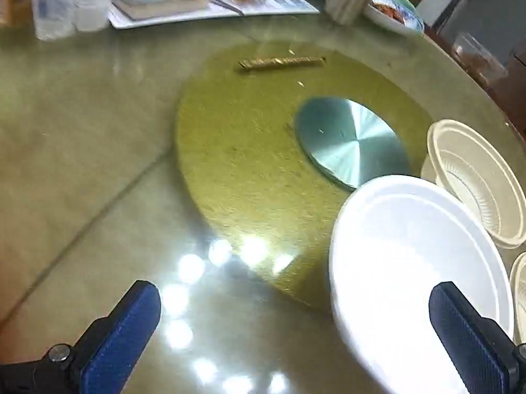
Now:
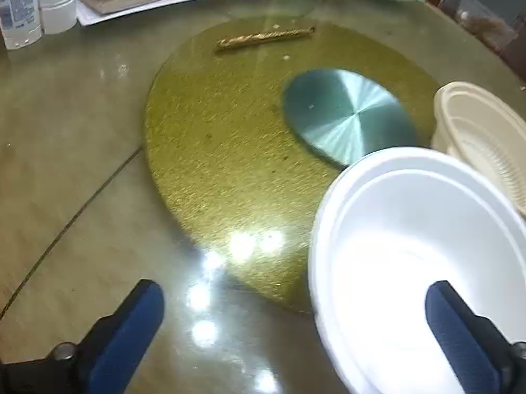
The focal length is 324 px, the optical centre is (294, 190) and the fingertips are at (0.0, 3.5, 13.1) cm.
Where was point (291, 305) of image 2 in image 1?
[299, 299]
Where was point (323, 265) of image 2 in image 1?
[339, 266]
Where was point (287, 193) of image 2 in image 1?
[298, 205]
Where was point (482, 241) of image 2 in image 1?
[460, 258]
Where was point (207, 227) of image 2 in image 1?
[232, 228]
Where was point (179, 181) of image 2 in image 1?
[208, 185]
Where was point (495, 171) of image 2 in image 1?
[474, 199]
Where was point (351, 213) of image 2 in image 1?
[358, 225]
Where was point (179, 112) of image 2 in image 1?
[206, 122]
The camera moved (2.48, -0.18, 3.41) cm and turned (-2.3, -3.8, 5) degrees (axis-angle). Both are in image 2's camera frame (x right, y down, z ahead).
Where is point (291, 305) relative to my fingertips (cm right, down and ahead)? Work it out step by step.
Same point in image 1: (299, 299)
Lens distortion: small
Without the rotation = (299, 299) rotated by (2.3, 3.8, -5) degrees = (329, 283)
Shift in x = 329 - 291 = 38 px
Pixels from centre = 329 - 294 = 35 px
Depth = (focal length · move right - pixels from centre · move ahead) / shift = (324 · 2.48 - 35 · 3.41) / 38 = (803.52 - 119.35) / 38 = 684.17 / 38 = 18.0 cm
Right of the camera ≈ -0.1 cm
Down from the camera ≈ 6.7 cm
From the fingertips = (right, down, depth) - fingertips = (-0.1, 6.7, 18.0) - (0.0, 3.5, 13.1) = (-0.1, 3.2, 4.9) cm
If I closed now, would that point be between the fingertips? no
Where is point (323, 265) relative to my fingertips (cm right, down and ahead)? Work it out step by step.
Same point in image 1: (339, 266)
Lens distortion: small
Without the rotation = (339, 266) rotated by (2.3, 3.8, -5) degrees = (367, 248)
Shift in x = 367 - 323 = 44 px
Pixels from centre = 367 - 294 = 73 px
Depth = (focal length · move right - pixels from centre · move ahead) / shift = (324 · 2.48 - 73 · 3.41) / 44 = (803.52 - 248.93) / 44 = 554.59 / 44 = 12.6 cm
Right of the camera = (x - centre x) · depth / focal length = (323 - 294) · 12.6 / 324 = 1.1 cm
Down from the camera = (y - centre y) · depth / focal length = (265 - 190) · 12.6 / 324 = 2.9 cm
From the fingertips = (right, down, depth) - fingertips = (1.1, 2.9, 12.6) - (0.0, 3.5, 13.1) = (1.1, -0.6, -0.5) cm
If I closed now, would that point be between the fingertips? yes
